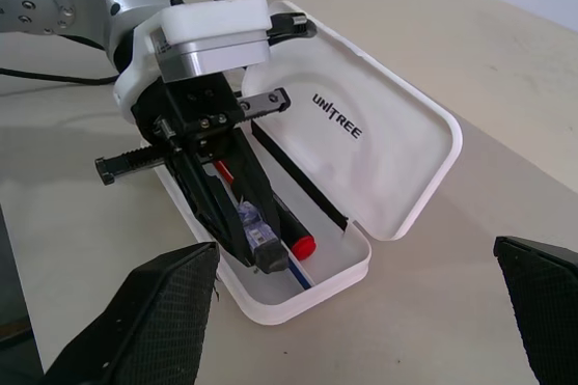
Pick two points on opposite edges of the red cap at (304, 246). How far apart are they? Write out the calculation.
Real size: about 1.7 cm
Edge pixels: (295, 256), (314, 237)
Size in the image = sqrt((314 - 295)^2 + (256 - 237)^2) = 27 px
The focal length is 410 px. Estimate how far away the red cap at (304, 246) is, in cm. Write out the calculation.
Distance from the camera = focal length * real size / size in the image = 410 * 1.7 / 27 = 25.8 cm
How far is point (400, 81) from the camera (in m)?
0.240
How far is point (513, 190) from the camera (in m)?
0.342
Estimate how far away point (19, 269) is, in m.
0.246
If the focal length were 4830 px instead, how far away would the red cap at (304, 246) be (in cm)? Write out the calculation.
Distance from the camera = focal length * real size / size in the image = 4830 * 1.7 / 27 = 304.1 cm
